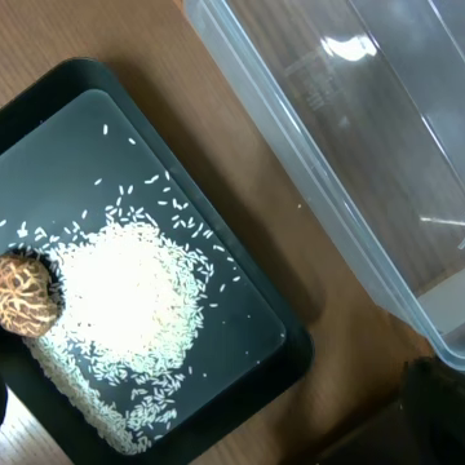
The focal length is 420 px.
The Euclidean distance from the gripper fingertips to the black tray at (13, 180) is 27.0 cm.
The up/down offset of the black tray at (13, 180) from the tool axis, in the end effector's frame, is 3.0 cm down.
